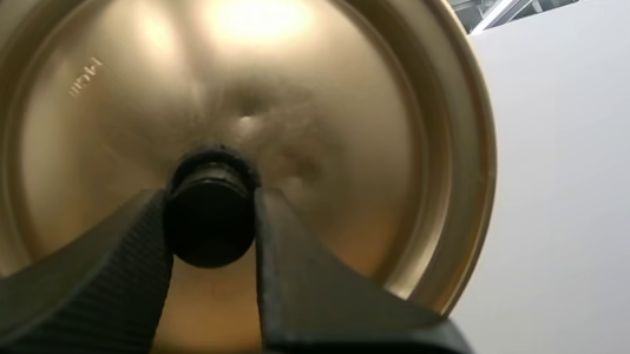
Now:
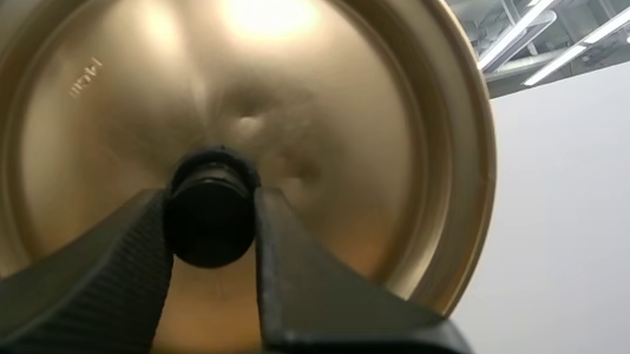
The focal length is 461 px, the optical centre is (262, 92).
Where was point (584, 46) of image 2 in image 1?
[590, 1]
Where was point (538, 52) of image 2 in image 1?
[543, 9]
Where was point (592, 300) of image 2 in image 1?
[610, 221]
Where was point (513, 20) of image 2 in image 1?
out of view
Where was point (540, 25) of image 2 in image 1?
out of view
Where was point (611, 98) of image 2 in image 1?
out of view
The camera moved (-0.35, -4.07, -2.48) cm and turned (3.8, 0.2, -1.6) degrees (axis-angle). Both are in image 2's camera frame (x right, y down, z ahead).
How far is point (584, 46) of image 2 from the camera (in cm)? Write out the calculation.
In image 1: (590, 1)
Lens distortion: small
With the camera's turn undone = (590, 1) rotated by (-3.8, -0.2, 1.6) degrees = (586, 42)
Parallax in y = 42 - 46 = -4 px, too small to triangulate
Estimated depth ≈ 493.7 cm
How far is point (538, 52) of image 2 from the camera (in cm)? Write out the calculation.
In image 1: (543, 9)
Lens distortion: small
With the camera's turn undone = (543, 9) rotated by (-3.8, -0.2, 1.6) degrees = (540, 48)
Parallax in y = 48 - 52 = -4 px, too small to triangulate
Estimated depth ≈ 504.6 cm
